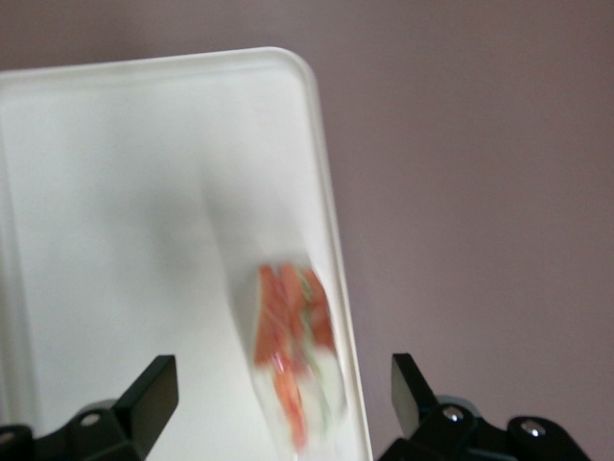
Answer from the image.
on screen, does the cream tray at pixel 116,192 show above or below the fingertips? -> above
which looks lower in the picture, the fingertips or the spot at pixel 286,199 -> the fingertips
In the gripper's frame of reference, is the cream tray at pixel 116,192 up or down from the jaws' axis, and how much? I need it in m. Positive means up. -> 0.066
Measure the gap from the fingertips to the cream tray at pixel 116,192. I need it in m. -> 0.218
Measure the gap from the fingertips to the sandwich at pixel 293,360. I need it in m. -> 0.121
